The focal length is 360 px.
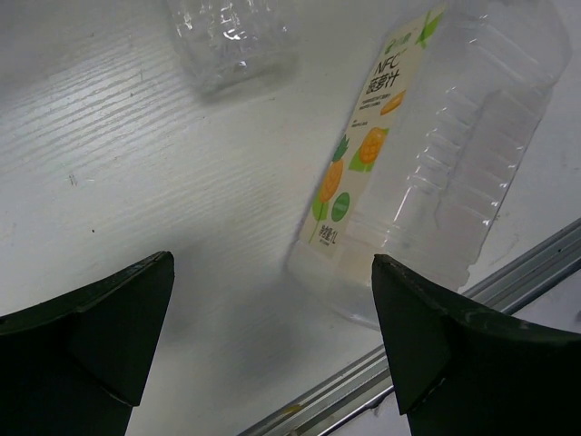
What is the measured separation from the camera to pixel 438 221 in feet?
0.581

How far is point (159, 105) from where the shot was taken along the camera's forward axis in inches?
7.95

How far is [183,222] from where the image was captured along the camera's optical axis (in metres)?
0.217

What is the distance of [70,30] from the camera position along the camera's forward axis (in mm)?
184

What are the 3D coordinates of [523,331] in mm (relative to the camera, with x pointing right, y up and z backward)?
(46, -21, -67)

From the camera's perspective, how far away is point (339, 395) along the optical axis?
0.883ft

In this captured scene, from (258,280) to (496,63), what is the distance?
17.8cm

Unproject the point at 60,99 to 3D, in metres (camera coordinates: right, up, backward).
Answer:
(-0.119, 0.065, -0.188)

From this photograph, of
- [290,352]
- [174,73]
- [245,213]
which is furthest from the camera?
[290,352]

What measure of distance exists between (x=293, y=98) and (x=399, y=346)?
6.44 inches

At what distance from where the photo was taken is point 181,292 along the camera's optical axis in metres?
0.223

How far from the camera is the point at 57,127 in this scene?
0.190 meters

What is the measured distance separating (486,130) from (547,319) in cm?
23.6

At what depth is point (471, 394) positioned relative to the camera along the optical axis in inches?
2.68

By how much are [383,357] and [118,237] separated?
0.210 meters

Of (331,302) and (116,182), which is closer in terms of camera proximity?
(331,302)

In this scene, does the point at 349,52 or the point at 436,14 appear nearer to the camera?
the point at 436,14
